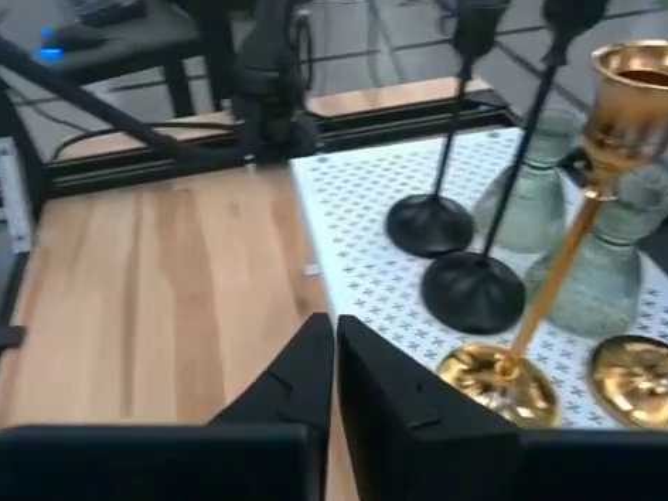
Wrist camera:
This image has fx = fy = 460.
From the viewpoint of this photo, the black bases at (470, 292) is 30.0cm away.
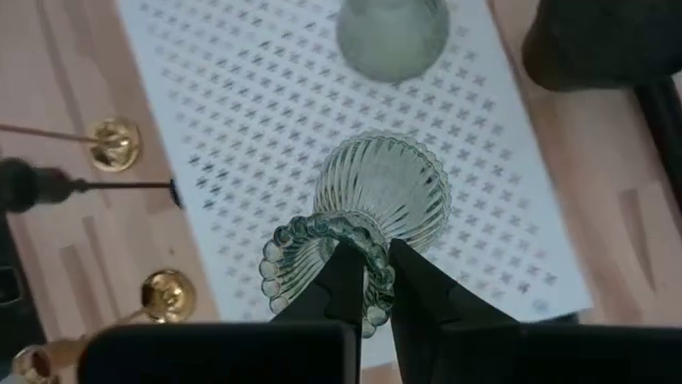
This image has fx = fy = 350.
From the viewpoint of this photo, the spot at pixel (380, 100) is 21.7cm away.
